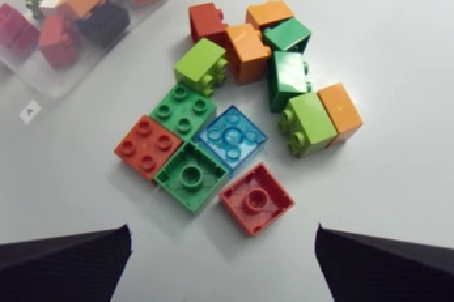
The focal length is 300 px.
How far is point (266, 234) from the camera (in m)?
0.181
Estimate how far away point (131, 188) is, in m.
0.187
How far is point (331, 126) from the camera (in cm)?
17.1
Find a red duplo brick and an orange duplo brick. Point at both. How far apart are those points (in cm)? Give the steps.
Red duplo brick: pixel (255, 200), depth ~ 17.8 cm
Orange duplo brick: pixel (270, 12), depth ~ 19.6 cm
Offset in the image plane ~ 13.3 cm
Depth offset = 19.6 - 17.8 = 1.8 cm
Total distance = sqrt(offset in the image plane**2 + depth offset**2) = sqrt(13.3**2 + 1.8**2) = 13.4 cm
